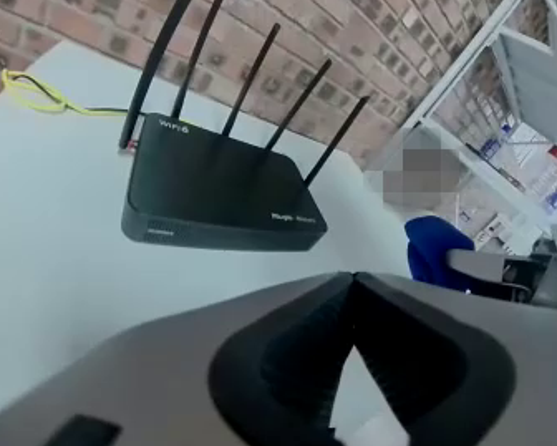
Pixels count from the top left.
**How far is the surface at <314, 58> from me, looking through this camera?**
Approx. 513 mm

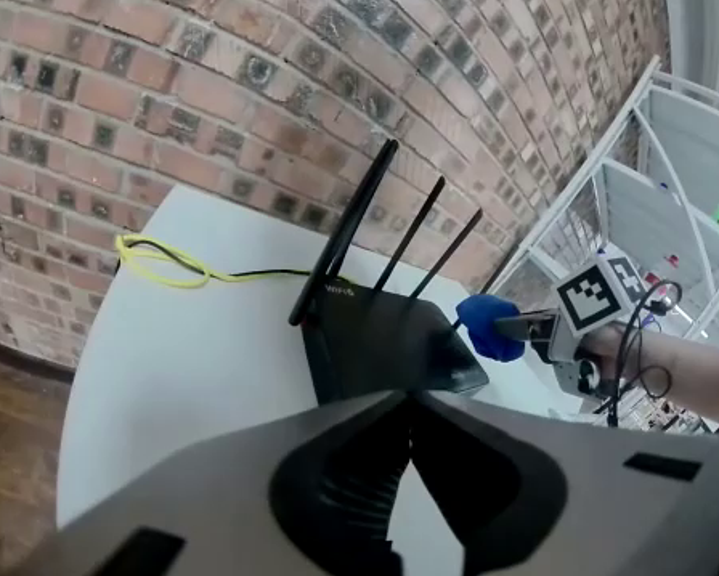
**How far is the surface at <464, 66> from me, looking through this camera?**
Approx. 332 mm

